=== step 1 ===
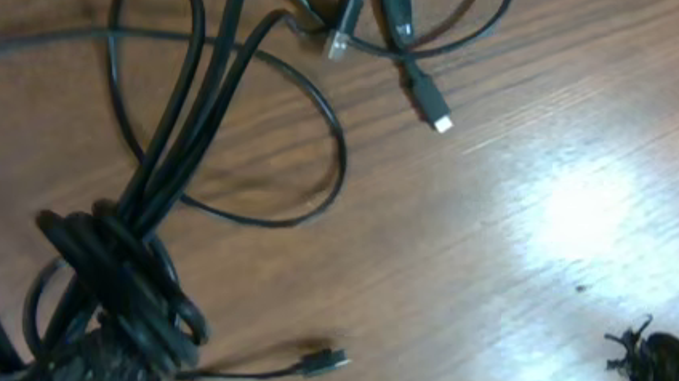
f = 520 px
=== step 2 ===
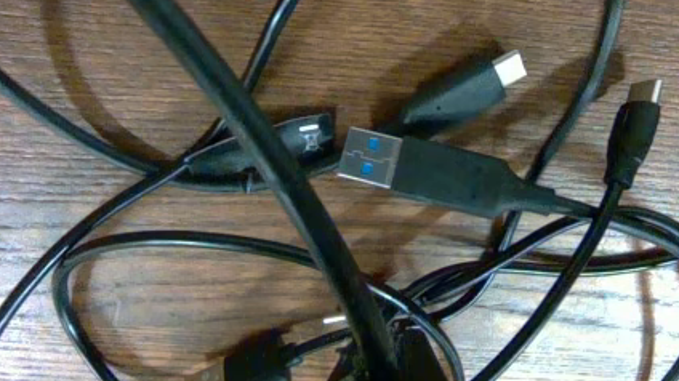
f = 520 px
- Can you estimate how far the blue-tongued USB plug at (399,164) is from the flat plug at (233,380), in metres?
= 0.076
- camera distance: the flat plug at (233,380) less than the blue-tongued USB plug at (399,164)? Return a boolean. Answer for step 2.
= false
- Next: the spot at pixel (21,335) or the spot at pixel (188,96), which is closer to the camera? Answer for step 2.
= spot at pixel (188,96)
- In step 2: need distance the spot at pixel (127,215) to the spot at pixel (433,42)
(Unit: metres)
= 0.090
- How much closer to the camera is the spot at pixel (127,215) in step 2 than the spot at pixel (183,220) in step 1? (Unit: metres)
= 0.099
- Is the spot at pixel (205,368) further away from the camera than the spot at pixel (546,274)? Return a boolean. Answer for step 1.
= false
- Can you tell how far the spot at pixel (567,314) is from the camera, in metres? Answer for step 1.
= 0.305
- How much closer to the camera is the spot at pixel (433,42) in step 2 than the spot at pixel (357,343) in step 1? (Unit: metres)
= 0.147
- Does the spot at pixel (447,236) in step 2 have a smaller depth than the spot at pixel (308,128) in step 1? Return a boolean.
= true
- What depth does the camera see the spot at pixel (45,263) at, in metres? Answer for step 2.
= 0.142
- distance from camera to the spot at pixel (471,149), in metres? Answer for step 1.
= 0.272
